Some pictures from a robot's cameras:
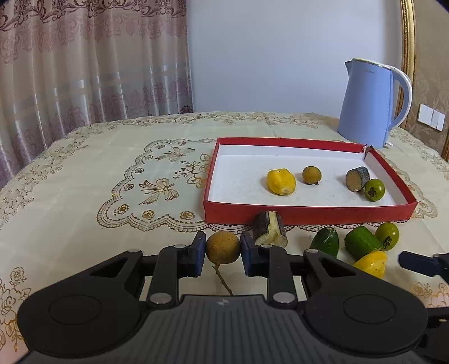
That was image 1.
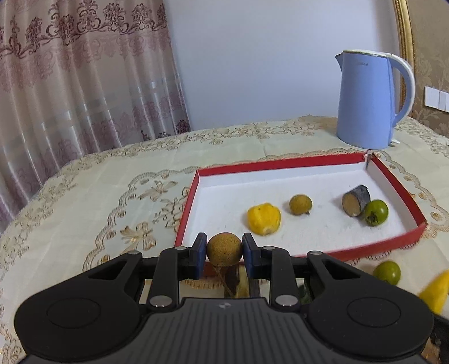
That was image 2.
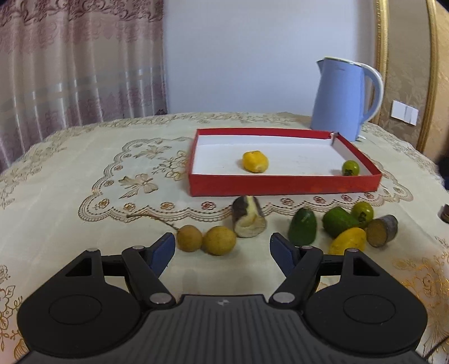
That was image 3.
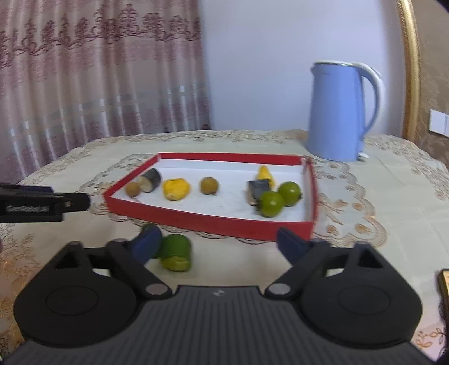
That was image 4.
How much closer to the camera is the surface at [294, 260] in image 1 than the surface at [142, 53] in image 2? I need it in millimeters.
890 mm.

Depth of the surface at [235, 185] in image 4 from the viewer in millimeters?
Approximately 364 mm.

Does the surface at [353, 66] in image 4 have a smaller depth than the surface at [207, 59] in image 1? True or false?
True.

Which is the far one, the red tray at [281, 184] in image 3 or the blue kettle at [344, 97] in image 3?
The blue kettle.

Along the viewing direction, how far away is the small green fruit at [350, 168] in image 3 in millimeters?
Approximately 299 mm.

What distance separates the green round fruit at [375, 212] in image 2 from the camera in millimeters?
Approximately 222 mm.

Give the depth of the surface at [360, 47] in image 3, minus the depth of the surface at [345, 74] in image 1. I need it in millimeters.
-199 mm.

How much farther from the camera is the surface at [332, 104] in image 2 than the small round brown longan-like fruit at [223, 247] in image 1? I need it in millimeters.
936 mm.

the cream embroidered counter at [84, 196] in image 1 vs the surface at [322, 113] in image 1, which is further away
The surface at [322, 113] in image 1.

